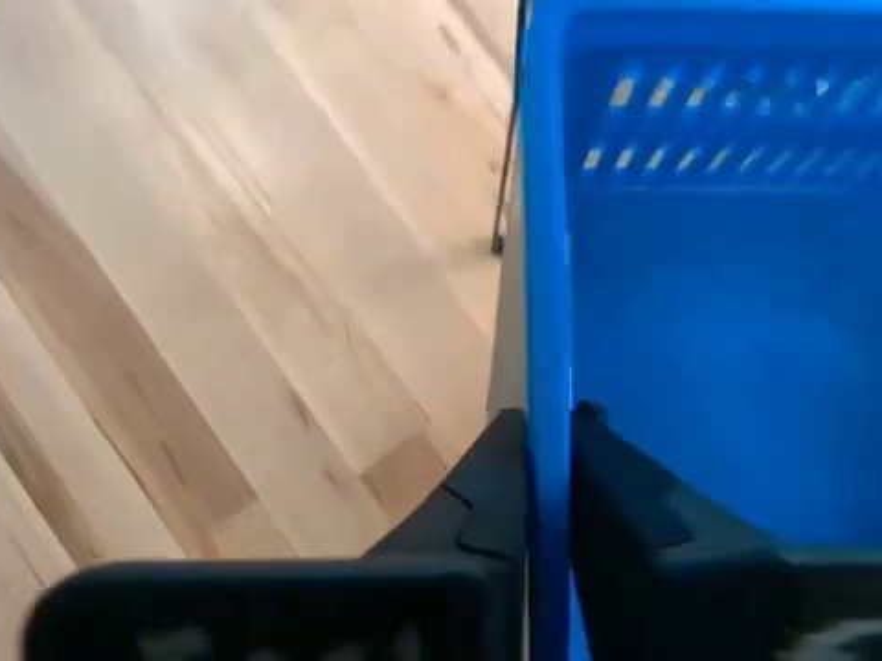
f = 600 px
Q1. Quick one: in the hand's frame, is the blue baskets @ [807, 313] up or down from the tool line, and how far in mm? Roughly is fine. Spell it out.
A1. up: six millimetres

